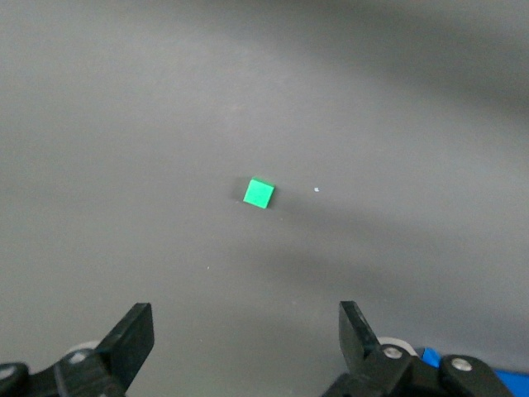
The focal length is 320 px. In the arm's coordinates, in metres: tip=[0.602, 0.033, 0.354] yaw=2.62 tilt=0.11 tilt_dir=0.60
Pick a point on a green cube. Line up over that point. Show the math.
Green cube: at (259, 190)
Where the gripper would land: (271, 198)
Gap right in the picture ≈ -0.018 m
Gap up in the picture ≈ 0.016 m
Picture right, in the arm's axes = (cos(yaw), sin(yaw)) = (cos(2.62), sin(2.62)) = (-0.867, 0.498)
Picture up, in the arm's axes = (-sin(yaw), cos(yaw)) = (-0.498, -0.867)
Move = gap right · picture right + gap up · picture up = -0.018 · (-0.867, 0.498) + 0.016 · (-0.498, -0.867) = (0.008, -0.023) m
New position = tip + move = (0.602, 0.033) + (0.008, -0.023) = (0.610, 0.010) m
Length of the move = √(0.008² + (-0.023)²) = 0.024 m
Already lined up (within 0.02 m)? 0.024 ≥ 0.02, so no
